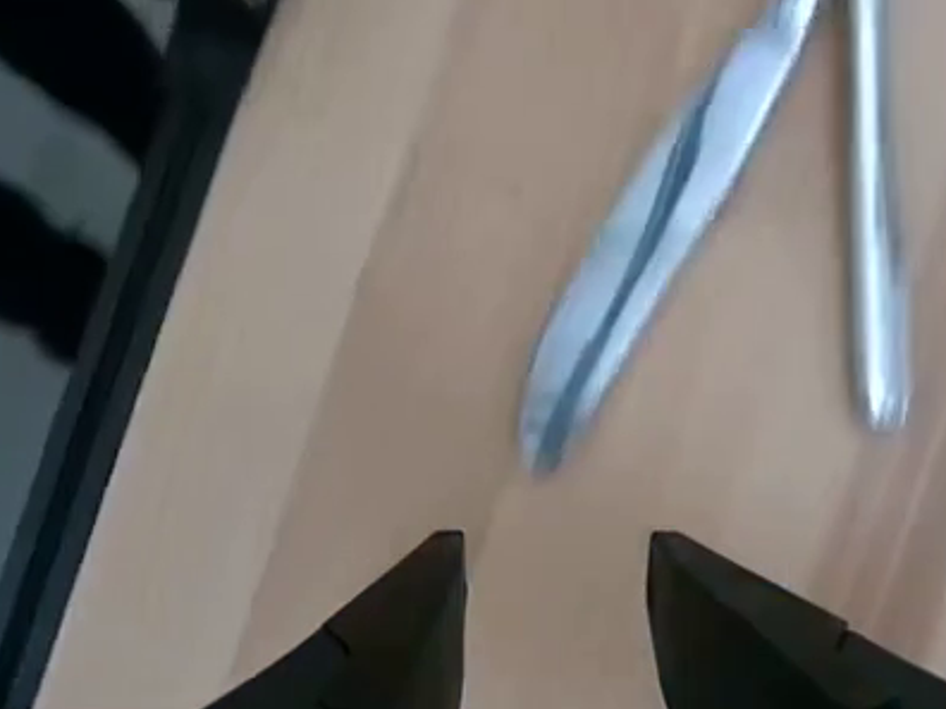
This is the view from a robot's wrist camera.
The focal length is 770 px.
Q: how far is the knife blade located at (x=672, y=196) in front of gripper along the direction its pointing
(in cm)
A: about 7.6 centimeters
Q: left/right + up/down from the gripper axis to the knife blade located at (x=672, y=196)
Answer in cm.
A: right: 2.9 centimeters, up: 4.3 centimeters
